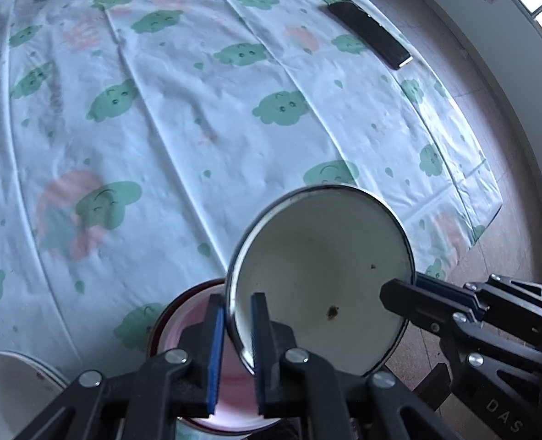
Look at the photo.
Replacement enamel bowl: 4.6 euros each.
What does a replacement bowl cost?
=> 4.6 euros
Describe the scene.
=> A black robotic gripper is at a white, dark-rimmed bowl that is tilted above a pink dish. A pale cloth with green animal-like prints covers the table, with a dark rectangular object near its far edge. Part of another white dish shows at the lower left, and the floor is visible on the right.
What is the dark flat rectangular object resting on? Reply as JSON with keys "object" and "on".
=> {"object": "dark flat rectangular object", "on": "printed cloth"}
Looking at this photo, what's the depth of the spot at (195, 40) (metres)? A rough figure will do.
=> Somewhere near 0.29 metres.
